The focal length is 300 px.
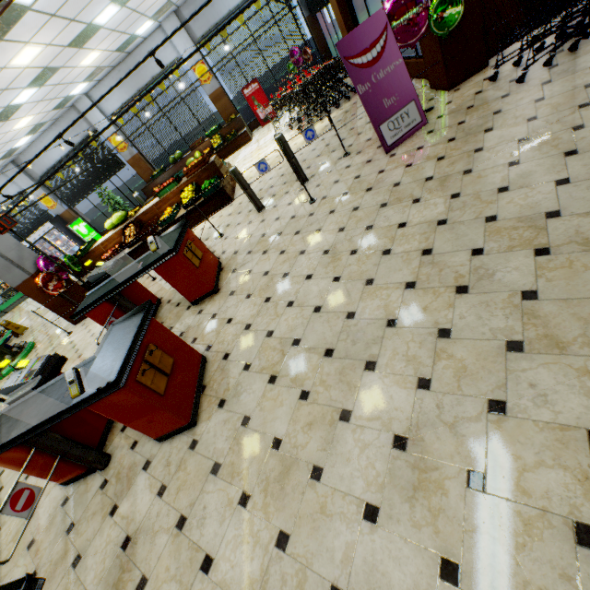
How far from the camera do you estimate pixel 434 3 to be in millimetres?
4141

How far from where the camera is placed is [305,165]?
6.72 metres

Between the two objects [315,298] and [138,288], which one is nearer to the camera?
[315,298]

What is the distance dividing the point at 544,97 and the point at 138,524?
6.35 metres

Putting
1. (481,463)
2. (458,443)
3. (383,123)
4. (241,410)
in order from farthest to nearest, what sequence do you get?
(383,123)
(241,410)
(458,443)
(481,463)

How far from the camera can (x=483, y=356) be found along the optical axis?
2.01m

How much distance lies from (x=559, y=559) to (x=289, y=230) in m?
4.45

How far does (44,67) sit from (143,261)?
824cm

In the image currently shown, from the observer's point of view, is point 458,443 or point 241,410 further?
point 241,410

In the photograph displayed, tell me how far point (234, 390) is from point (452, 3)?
233 inches

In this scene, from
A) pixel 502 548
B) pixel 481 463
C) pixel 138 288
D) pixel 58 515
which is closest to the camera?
pixel 502 548

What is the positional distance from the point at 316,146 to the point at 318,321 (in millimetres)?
5739

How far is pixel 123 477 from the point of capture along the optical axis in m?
3.09

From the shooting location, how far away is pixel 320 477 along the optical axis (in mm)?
2043

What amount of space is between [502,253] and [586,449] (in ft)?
5.01

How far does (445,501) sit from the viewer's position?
5.31 ft

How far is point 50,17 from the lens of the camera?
6.42 metres

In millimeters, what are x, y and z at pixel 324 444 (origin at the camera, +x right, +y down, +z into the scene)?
(222, 1108, 2182)

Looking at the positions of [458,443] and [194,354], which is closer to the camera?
[458,443]

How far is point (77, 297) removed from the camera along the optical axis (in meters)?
7.77

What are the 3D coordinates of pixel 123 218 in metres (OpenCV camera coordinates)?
(-5.24, -2.36, 9.05)

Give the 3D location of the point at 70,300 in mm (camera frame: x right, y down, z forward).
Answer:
(-5775, 154, 7590)

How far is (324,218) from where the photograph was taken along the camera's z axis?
14.9ft
